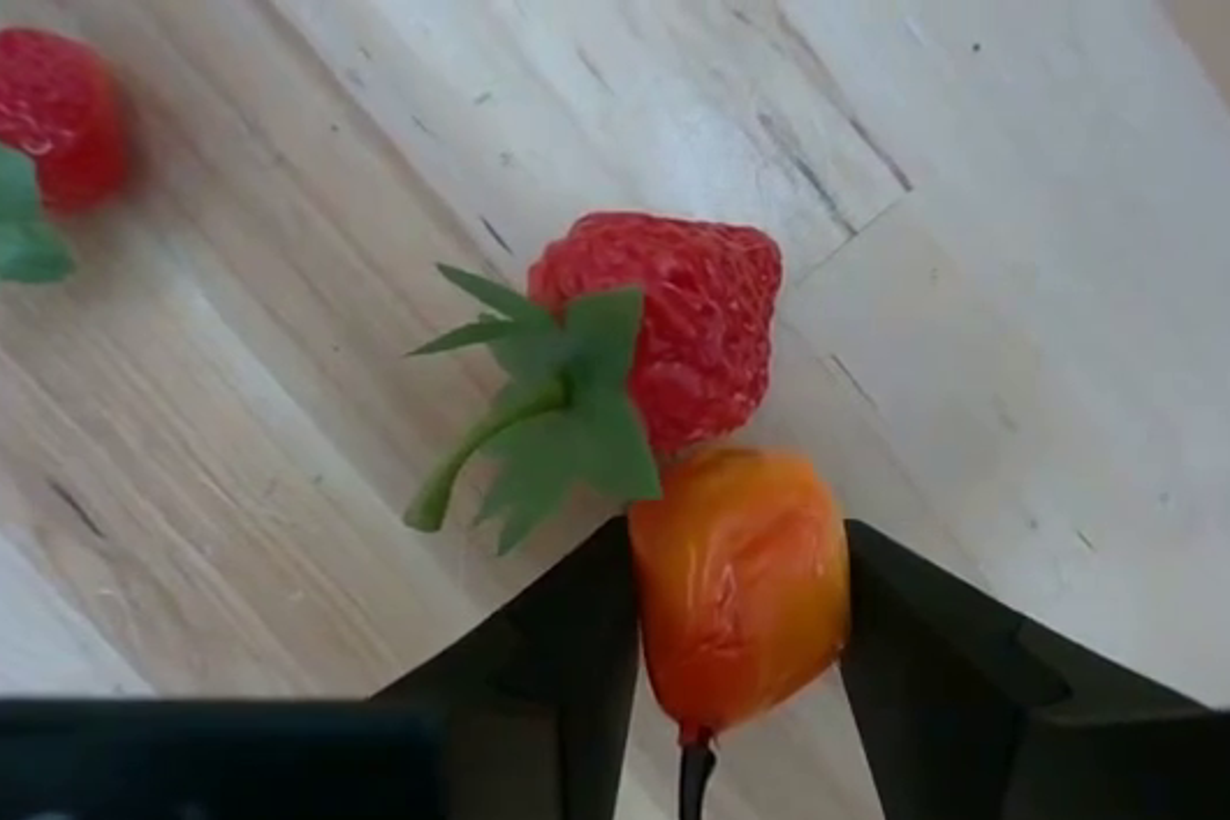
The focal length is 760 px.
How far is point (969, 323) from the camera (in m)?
0.11
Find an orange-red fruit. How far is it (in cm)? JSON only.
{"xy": [740, 536], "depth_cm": 8.8}
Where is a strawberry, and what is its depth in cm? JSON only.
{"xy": [631, 348], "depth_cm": 8.2}
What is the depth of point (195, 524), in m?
0.11
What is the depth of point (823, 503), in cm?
9.3
